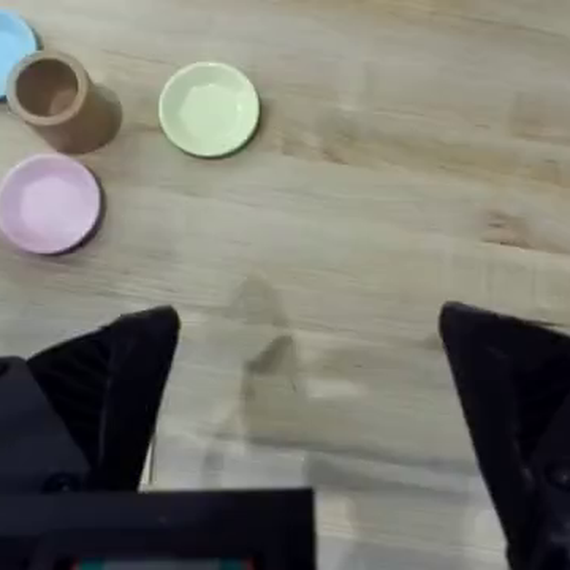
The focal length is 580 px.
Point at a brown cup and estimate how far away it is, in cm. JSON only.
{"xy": [38, 103], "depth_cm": 43.8}
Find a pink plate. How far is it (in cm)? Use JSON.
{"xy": [49, 190], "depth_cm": 45.2}
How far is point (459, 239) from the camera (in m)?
0.460
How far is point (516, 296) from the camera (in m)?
0.455
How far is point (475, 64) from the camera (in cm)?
48.4
